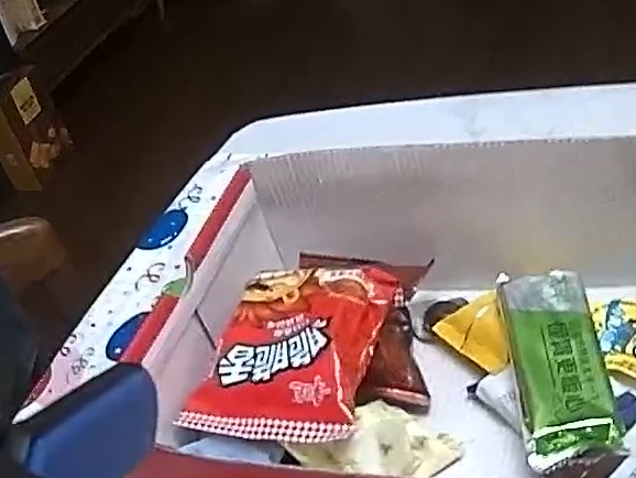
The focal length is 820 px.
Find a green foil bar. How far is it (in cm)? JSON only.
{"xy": [556, 357], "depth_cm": 40.8}
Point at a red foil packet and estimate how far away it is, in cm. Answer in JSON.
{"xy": [299, 337], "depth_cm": 40.8}
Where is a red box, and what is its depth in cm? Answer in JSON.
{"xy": [623, 213], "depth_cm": 46.1}
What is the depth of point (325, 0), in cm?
297.1
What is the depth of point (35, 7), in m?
2.524
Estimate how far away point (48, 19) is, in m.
2.576
